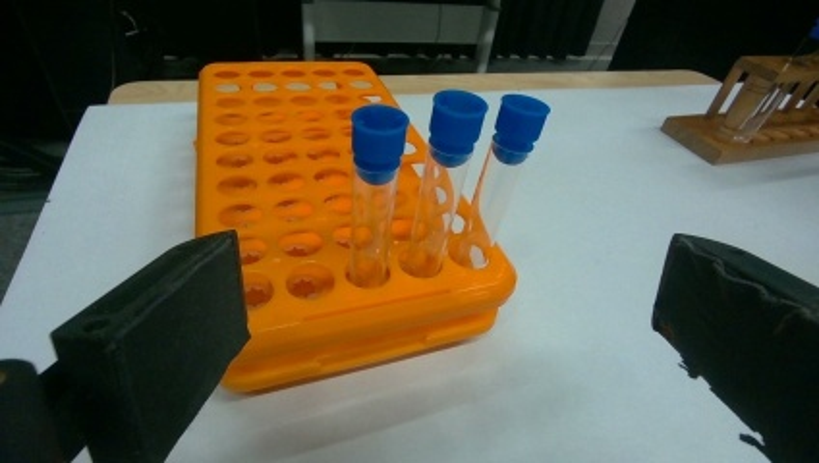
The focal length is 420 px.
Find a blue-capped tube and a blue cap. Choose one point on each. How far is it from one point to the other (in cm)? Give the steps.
Blue-capped tube: at (458, 107), depth: about 12.2 cm
Blue cap: at (379, 120), depth: about 12.2 cm
Difference in the image plane: about 2.3 cm
Depth difference = 12.2 - 12.2 = 0.0 cm
Distance = sqrt(difference in the image plane^2 + depth difference^2) = sqrt(2.3^2 + 0.0^2) = 2.3 cm
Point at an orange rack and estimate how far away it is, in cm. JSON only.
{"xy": [331, 326], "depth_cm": 15.0}
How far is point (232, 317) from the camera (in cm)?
7.9
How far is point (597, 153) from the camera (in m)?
0.369
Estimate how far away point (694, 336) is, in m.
0.075
